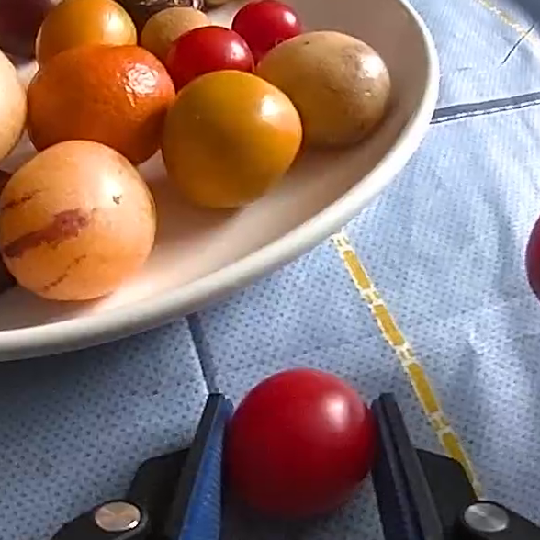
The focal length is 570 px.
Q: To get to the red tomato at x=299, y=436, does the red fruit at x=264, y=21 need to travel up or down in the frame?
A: down
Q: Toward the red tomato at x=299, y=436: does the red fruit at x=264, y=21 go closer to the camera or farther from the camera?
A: closer
